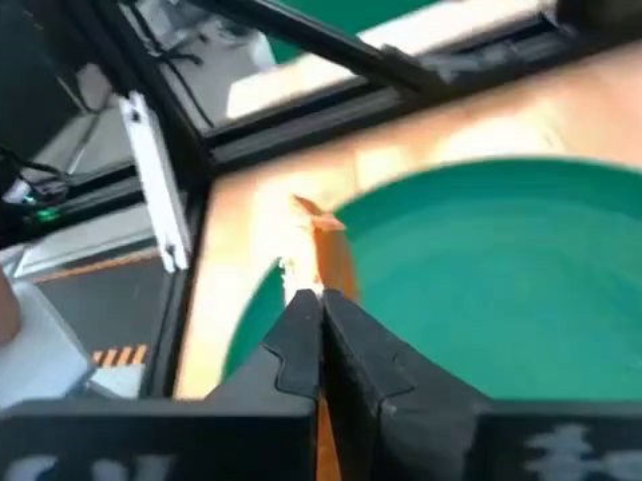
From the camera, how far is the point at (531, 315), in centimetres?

Approximately 21.9 cm.

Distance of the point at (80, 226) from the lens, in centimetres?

Approximately 43.5 cm.

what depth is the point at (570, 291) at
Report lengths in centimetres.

Approximately 21.9 cm.

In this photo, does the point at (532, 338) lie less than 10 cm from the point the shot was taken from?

No.

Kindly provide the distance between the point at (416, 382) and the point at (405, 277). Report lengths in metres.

Approximately 0.196 m.

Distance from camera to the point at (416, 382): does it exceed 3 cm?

Yes.

